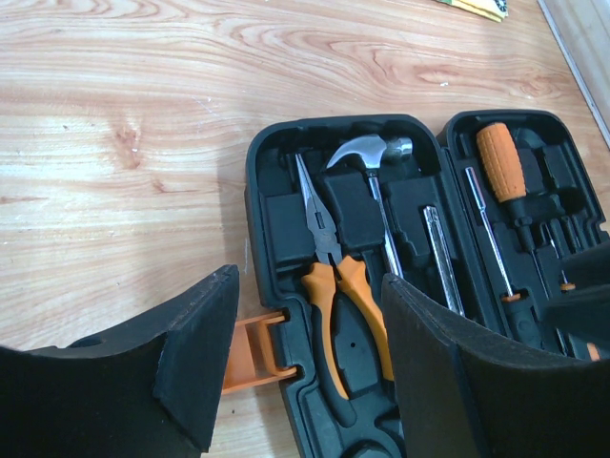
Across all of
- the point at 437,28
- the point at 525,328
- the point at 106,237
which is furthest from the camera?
the point at 437,28

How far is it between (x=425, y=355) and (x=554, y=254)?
0.863ft

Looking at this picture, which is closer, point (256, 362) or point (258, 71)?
point (256, 362)

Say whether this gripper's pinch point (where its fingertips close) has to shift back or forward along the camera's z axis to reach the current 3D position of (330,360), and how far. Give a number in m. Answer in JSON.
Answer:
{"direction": "forward", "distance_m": 0.057}

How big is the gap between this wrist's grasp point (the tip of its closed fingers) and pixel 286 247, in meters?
0.07

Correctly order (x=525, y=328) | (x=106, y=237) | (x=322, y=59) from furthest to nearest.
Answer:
(x=322, y=59), (x=525, y=328), (x=106, y=237)

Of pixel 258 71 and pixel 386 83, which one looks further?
pixel 386 83

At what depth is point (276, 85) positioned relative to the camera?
26.8 cm

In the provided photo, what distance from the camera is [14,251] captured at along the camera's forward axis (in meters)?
0.19

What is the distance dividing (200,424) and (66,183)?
0.17m

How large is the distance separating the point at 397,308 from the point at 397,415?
0.14m

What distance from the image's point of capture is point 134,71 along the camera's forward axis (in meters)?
0.23

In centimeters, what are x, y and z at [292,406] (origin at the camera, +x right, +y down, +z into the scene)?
(-1.0, 9.0, 19.2)

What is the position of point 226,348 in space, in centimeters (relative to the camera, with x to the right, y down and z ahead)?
(-2.9, 4.0, 12.9)

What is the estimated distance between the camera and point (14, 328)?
0.18 metres

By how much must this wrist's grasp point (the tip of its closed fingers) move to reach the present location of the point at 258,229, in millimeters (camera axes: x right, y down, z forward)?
(-28, -20, 56)

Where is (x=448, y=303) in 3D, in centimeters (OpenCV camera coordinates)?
(9.1, 4.7, 24.6)

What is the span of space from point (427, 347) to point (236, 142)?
19.6 centimetres

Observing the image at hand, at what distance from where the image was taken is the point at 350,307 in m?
0.23

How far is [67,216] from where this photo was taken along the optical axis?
20.2 cm

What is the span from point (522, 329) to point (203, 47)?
296mm

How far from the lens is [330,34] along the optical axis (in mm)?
296

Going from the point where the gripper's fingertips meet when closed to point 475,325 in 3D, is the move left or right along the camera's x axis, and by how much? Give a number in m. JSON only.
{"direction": "right", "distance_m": 0.041}

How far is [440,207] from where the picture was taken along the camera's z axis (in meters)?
0.26

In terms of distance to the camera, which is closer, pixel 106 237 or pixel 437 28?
pixel 106 237

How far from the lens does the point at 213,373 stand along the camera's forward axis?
113 mm
